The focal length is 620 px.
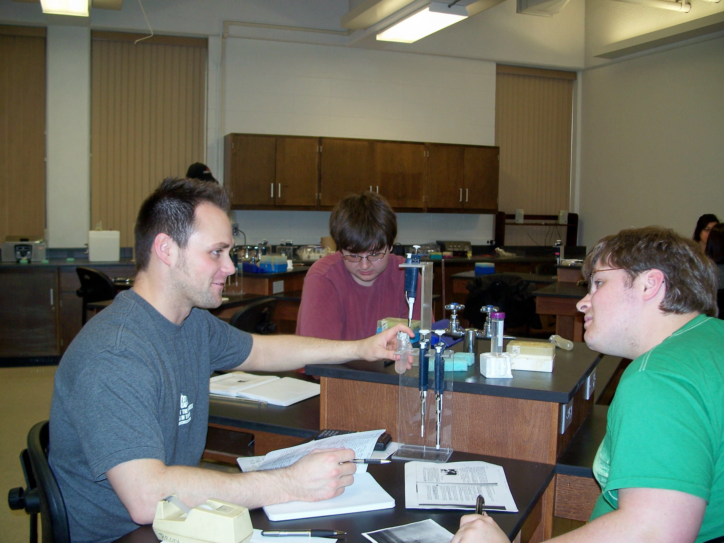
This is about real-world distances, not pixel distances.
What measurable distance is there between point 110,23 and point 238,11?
4.24ft

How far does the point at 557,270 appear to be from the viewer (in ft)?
20.5

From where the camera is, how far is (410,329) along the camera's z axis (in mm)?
1851

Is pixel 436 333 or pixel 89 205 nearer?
pixel 436 333

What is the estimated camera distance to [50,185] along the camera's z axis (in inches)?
238

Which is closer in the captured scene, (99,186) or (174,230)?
(174,230)

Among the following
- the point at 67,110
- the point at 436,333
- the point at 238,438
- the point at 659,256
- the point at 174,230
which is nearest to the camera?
the point at 659,256

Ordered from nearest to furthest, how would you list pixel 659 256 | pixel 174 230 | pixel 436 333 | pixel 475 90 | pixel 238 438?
pixel 659 256, pixel 174 230, pixel 436 333, pixel 238 438, pixel 475 90

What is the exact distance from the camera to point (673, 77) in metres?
6.92

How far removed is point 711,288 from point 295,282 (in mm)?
4461

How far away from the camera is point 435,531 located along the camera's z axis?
1188 mm

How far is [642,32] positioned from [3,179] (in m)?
7.04

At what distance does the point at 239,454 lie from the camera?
205cm

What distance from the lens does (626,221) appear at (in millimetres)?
7582

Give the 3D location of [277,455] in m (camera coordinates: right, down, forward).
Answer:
(-0.21, 0.46, 1.52)

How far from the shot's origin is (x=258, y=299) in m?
4.22

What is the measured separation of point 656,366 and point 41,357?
18.4ft

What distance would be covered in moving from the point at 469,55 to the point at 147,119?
3.79 meters

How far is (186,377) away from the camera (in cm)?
152

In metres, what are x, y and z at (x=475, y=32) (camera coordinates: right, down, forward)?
(1.37, -2.87, 7.38)

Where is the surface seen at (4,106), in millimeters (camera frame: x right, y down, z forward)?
(-3421, -1582, 5891)

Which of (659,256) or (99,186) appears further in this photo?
(99,186)

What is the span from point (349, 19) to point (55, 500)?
222 inches
